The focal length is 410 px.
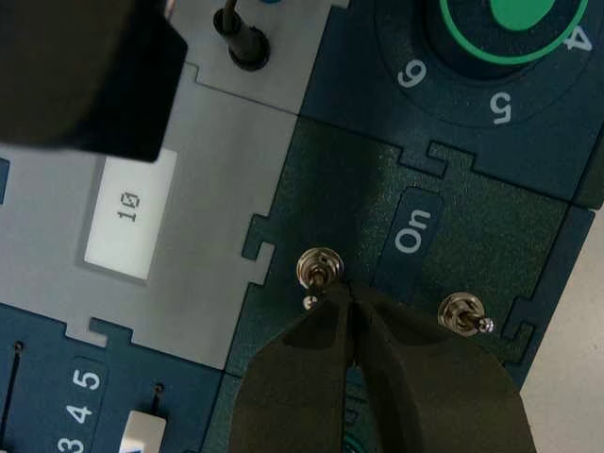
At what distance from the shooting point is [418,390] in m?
0.071

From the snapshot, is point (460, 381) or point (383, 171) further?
point (383, 171)

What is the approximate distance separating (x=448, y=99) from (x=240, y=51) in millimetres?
70

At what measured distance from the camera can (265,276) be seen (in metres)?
0.150

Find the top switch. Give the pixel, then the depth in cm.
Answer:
[318, 269], 14.6 cm

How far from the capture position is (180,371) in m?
0.158

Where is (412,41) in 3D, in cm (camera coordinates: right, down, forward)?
(3.7, -6.1, 13.3)

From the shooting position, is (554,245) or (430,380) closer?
(430,380)

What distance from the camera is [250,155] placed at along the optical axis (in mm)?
144

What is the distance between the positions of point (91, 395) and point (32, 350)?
0.093ft

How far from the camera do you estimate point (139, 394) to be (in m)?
0.161

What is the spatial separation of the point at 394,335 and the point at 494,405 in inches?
1.07

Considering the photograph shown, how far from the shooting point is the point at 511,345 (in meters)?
0.147

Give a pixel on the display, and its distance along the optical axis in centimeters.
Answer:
(129, 215), 15.1 centimeters

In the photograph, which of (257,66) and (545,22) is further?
(257,66)

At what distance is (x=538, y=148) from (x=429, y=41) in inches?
2.05

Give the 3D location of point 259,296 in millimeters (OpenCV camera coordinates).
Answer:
(-15, 26, 151)

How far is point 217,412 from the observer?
16.0cm

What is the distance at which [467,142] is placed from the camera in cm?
13.7
